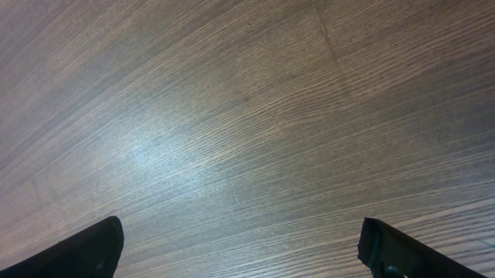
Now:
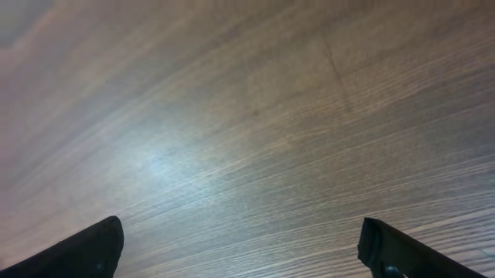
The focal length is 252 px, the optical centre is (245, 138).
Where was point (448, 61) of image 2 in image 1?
[457, 38]
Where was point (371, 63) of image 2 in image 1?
[371, 42]
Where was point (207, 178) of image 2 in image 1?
[195, 169]
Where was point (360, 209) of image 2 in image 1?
[356, 200]
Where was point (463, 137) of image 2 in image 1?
[469, 122]
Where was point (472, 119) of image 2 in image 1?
[479, 102]
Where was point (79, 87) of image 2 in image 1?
[53, 73]
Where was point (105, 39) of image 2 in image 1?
[78, 18]
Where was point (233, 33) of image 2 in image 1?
[219, 9]
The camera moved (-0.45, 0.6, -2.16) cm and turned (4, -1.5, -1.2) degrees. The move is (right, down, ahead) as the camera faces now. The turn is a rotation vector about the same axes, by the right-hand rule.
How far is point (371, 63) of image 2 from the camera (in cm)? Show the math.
Match in image 1: (371, 42)
Lens distortion: small
Without the rotation = (371, 42) rotated by (-4, 1.5, 1.2) degrees = (378, 63)
Shift in x = 378 - 371 = 7 px, too small to triangulate
Estimated depth ≈ 25.4 cm
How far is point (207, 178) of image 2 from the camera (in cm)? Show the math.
Match in image 1: (195, 169)
Lens distortion: small
Without the rotation = (195, 169) rotated by (-4, 1.5, 1.2) degrees = (200, 186)
Shift in y = 186 - 178 = 8 px, too small to triangulate
Estimated depth ≈ 32.1 cm
